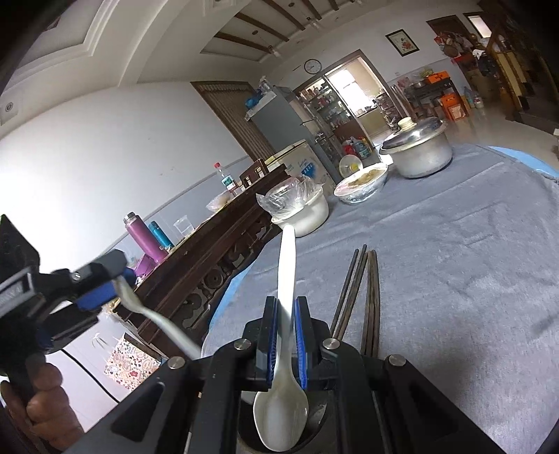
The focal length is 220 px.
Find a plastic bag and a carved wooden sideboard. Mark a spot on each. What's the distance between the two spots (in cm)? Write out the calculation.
Plastic bag: at (286, 199), depth ≈ 57.2 cm
Carved wooden sideboard: at (185, 289), depth ≈ 52.7 cm
Difference across the image ≈ 36.3 cm
Depth difference = 57.2 - 52.7 = 4.5 cm
Total distance = sqrt(difference across the image^2 + depth difference^2) = sqrt(36.3^2 + 4.5^2) = 36.6 cm
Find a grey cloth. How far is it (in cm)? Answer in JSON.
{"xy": [464, 240], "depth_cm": 21.8}
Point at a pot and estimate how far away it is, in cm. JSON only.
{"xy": [420, 150], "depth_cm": 38.5}
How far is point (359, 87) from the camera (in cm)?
344.0
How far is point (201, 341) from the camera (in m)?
0.516
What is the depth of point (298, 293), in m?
0.397
